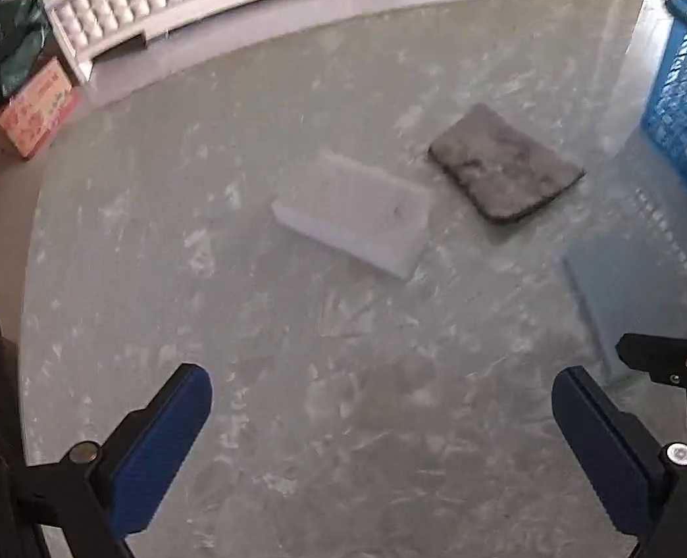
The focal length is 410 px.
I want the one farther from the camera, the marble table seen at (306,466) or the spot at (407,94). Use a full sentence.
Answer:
For the marble table seen at (306,466) versus the spot at (407,94), the deeper object is the spot at (407,94).
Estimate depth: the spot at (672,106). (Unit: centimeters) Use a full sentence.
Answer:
The depth of the spot at (672,106) is 22.1 cm.
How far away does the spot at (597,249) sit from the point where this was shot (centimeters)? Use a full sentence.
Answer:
Seen from the camera, the spot at (597,249) lies at a depth of 22.6 cm.
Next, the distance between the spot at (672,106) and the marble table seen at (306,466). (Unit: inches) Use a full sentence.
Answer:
The spot at (672,106) and the marble table seen at (306,466) sit about 14.5 in from each other.
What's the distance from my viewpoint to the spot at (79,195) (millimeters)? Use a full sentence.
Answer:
Relative to the camera, the spot at (79,195) sits at a depth of 298 mm.
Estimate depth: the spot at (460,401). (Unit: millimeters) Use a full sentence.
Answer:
The range from the camera to the spot at (460,401) is 199 mm.
